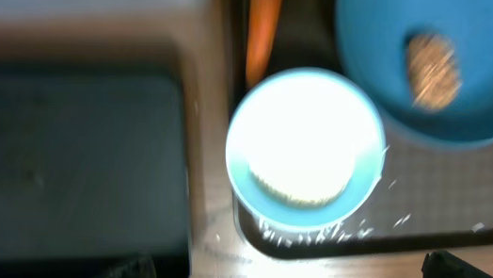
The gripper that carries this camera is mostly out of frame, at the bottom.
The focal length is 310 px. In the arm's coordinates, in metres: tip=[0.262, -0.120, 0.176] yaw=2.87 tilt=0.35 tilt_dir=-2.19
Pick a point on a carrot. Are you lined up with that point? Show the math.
Carrot: pixel (256, 40)
Spot straight below the gripper: (264, 171)
Offset right in the picture ≈ -0.007 m
Offset up in the picture ≈ 0.108 m
Picture right, in the arm's axes = (cos(yaw), sin(yaw)) = (cos(2.87), sin(2.87)) = (-0.963, 0.268)
Picture up, in the arm's axes = (-sin(yaw), cos(yaw)) = (-0.268, -0.963)
Move = offset right × picture right + offset up × picture up = -0.007 × (-0.963, 0.268) + 0.108 × (-0.268, -0.963) = (-0.022, -0.106) m
New position = tip + move = (0.262, -0.120) + (-0.022, -0.106) = (0.240, -0.226) m
Distance to move = √((-0.022)² + (-0.106)²) = 0.108 m
Lined up (within 0.02 m)? 0.108 ≥ 0.02, so no
